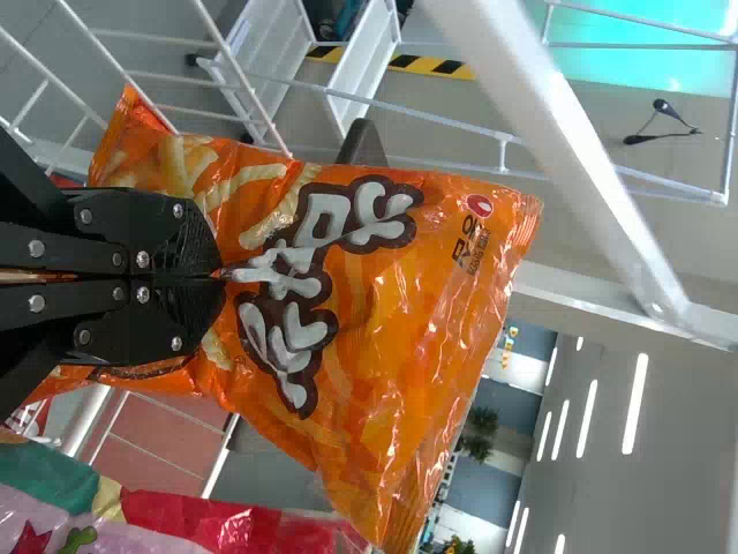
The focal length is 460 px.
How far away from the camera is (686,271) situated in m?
1.273

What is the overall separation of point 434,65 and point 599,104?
622 millimetres

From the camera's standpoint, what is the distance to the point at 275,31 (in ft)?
5.485

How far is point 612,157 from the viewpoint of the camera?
1455 millimetres

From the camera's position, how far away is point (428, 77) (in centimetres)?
174.1

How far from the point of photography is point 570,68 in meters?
1.610

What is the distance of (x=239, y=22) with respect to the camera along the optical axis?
4.892 feet

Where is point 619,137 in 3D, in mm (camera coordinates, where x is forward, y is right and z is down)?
(1474, 803, -447)

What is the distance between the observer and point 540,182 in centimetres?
142.6

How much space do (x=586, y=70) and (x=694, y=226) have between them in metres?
0.671

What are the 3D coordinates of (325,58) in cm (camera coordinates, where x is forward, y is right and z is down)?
(189.2, -20.2, -90.6)

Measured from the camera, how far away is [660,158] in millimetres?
1409

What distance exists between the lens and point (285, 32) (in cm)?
173.2

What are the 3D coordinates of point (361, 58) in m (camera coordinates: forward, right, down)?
(1.488, -0.041, -0.712)

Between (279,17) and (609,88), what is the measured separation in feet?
3.969
